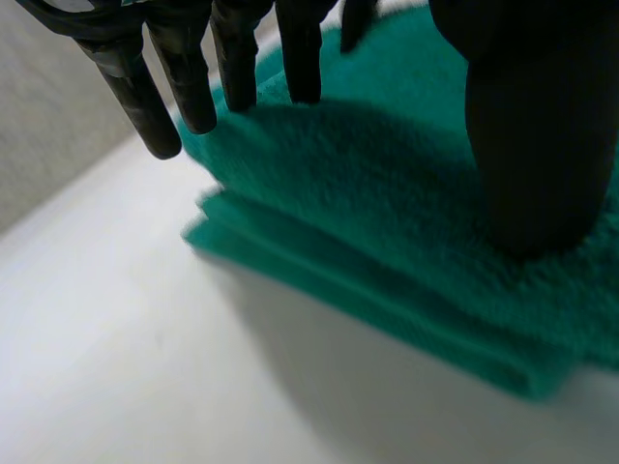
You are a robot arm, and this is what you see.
distance from camera to point (162, 371)?
1. 0.167 meters
2. 0.082 meters
1. 0.167 meters
From where the camera sits, does point (171, 327) lie nearer than point (209, 63)?
1. No
2. Yes
2. Yes
How much distance lies between point (171, 327) and point (82, 123), point to point?
1. 2.403 meters
2. 0.525 meters
3. 5.138 meters
4. 1.124 meters
2. 0.525 meters
Determine whether point (256, 433) or point (82, 123) is closer to the camera.
1. point (82, 123)
2. point (256, 433)
2. point (256, 433)
